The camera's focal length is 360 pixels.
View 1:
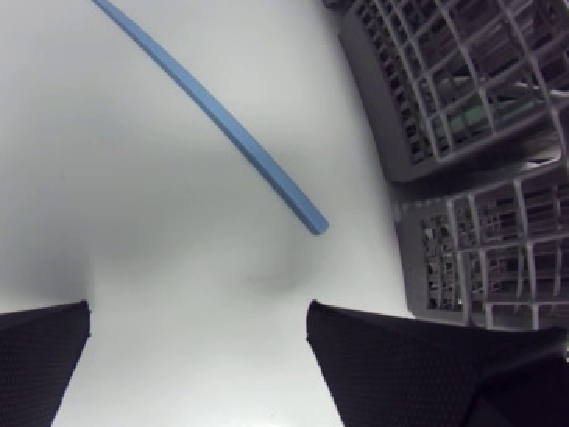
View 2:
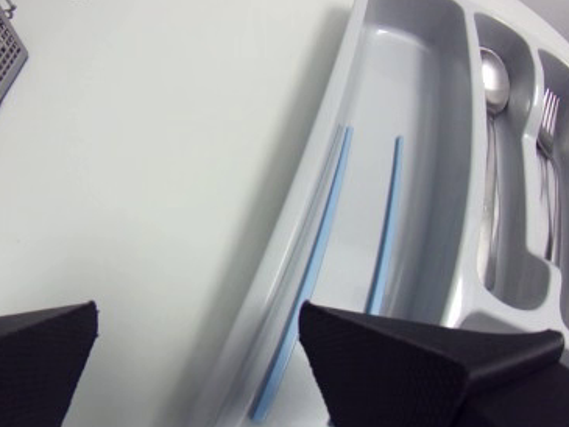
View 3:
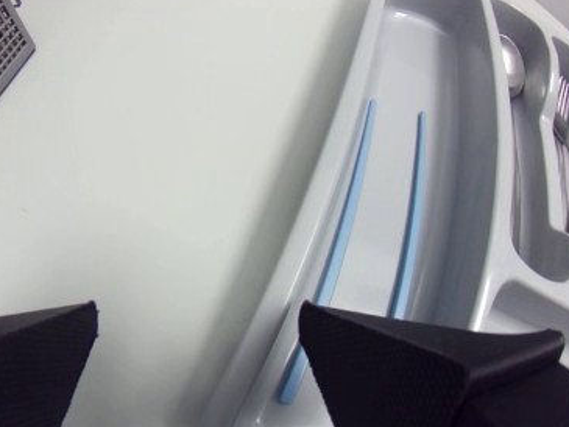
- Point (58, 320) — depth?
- 7.3 centimeters.
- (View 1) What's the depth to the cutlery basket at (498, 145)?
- 10.1 centimeters.
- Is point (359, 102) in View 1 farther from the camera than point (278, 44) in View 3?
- No.
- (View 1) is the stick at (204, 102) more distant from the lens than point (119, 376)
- Yes.
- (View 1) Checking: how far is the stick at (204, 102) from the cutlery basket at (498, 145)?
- 11.3 centimeters.
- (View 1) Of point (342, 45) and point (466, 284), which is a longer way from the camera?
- Point (342, 45).
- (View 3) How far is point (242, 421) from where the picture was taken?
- 12.8 centimeters.
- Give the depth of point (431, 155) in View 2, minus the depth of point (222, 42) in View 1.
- 7.3 centimeters.
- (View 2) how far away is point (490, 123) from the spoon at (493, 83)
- 3.8 centimeters.
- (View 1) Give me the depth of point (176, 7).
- 14.5 centimeters.
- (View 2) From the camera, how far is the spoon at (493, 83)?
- 23.7 centimeters.
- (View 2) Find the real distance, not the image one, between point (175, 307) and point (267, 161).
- 10.1 centimeters.
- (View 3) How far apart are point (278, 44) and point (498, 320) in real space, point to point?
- 22.3 centimeters.
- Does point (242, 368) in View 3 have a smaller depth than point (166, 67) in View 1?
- Yes.
